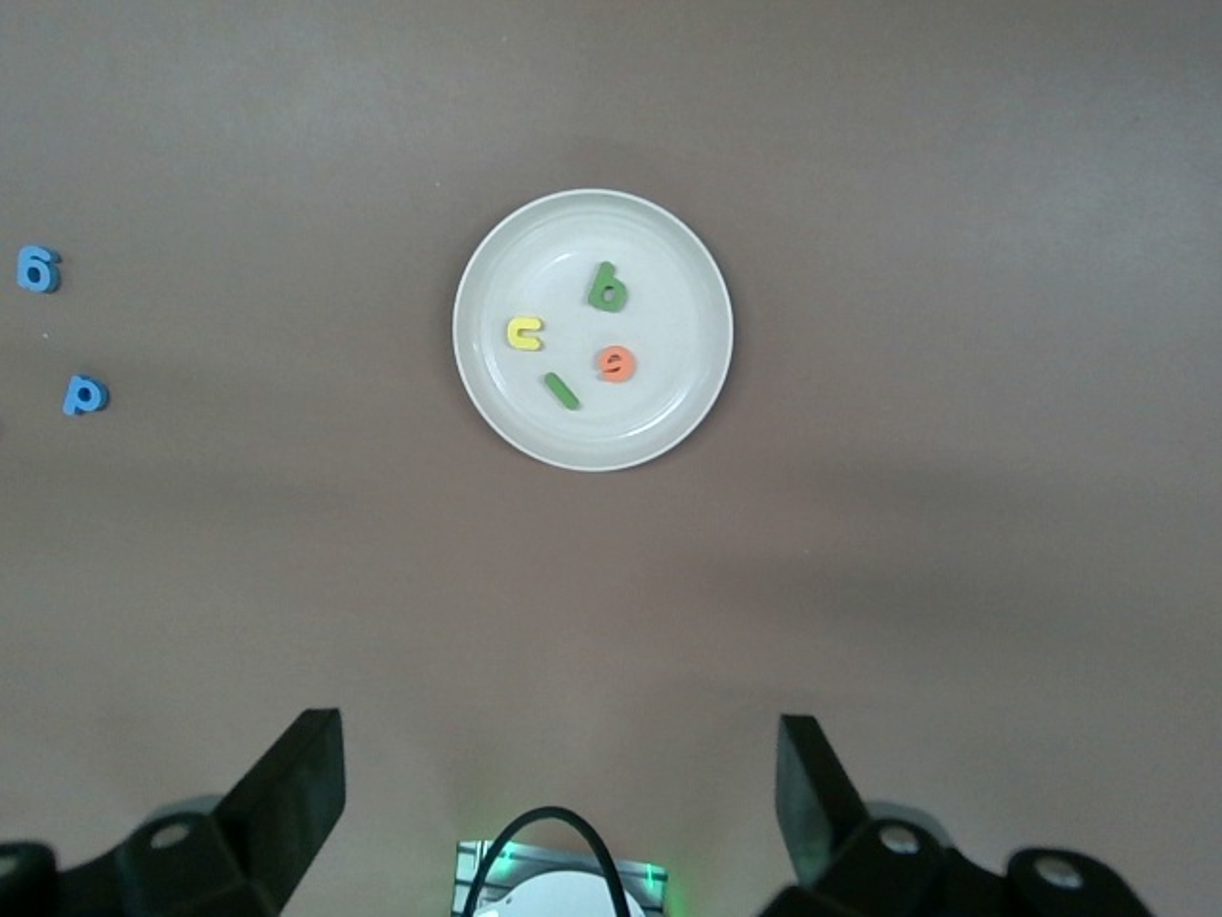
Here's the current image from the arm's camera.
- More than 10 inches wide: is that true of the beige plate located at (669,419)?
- no
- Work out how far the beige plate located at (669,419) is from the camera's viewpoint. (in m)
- 0.552 metres
